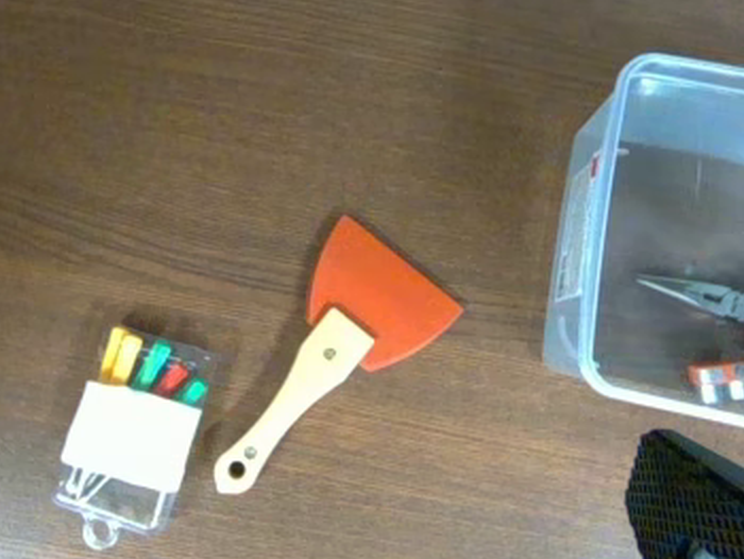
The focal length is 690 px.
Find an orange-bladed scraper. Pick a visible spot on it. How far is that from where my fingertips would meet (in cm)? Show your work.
Where the fingertips would meet: at (300, 470), depth ≈ 9.5 cm
Orange-bladed scraper: at (379, 311), depth ≈ 43.5 cm
Ahead = object depth - fingertip depth = 43.5 - 9.5 = 34.0 cm
Right of the fingertips ≈ 4.6 cm
Down from the fingertips ≈ 2.0 cm
Straight-line distance = √(ahead² + right² + down²) = √(34.0² + 4.6² + 2.0²) = 34.4 cm
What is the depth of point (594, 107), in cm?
46.9
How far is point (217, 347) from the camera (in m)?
0.44
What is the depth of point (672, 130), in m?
0.44
